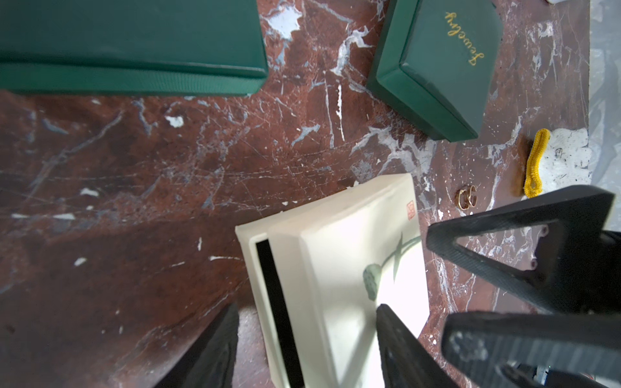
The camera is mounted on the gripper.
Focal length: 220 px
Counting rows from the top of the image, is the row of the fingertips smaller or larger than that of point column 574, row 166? larger
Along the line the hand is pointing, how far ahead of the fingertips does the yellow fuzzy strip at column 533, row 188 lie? 6.8 inches
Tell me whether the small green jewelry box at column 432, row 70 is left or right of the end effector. right
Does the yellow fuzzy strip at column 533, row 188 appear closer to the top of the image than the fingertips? yes
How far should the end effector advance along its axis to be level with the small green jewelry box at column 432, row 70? 3.0 inches
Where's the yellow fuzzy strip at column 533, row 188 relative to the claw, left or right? right
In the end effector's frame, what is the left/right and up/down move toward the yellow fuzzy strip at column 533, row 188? right 10.7 inches, down 1.0 inches
